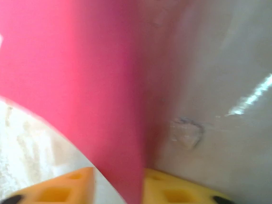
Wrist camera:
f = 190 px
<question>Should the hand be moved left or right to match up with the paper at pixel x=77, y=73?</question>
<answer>Should be left.</answer>
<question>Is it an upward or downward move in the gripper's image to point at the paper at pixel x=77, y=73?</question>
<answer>Up, in its own frame.</answer>
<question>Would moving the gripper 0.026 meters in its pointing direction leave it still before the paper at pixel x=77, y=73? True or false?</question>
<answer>True</answer>
